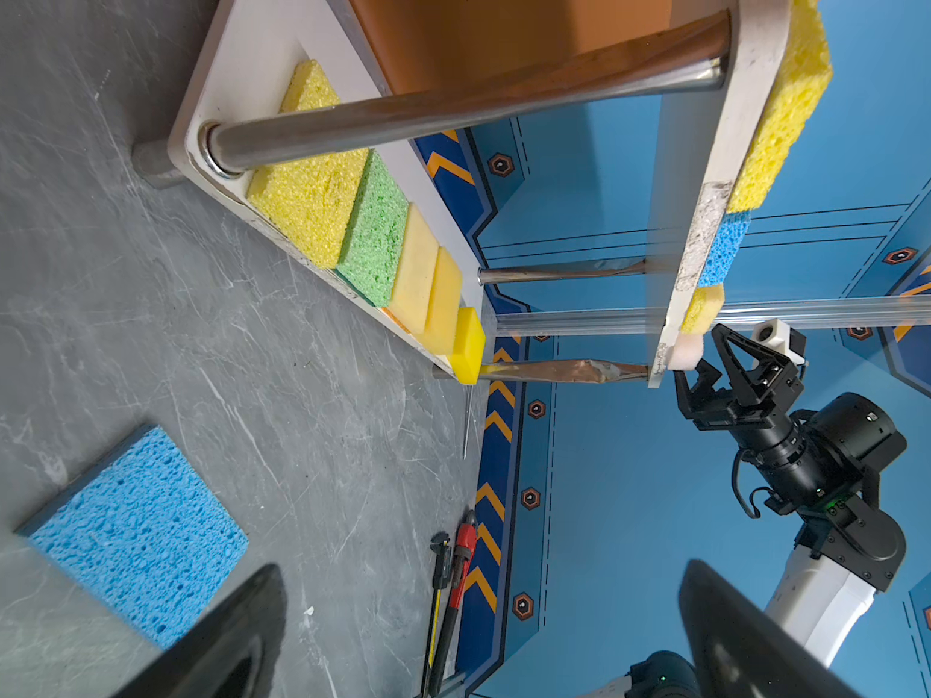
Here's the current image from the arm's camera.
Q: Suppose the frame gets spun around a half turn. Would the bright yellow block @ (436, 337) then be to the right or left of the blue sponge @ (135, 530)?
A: left
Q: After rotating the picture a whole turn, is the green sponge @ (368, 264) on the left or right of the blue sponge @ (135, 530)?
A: right
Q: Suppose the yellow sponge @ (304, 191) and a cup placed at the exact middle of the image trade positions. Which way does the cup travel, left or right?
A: left
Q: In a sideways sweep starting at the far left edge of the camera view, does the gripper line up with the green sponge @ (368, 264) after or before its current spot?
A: before
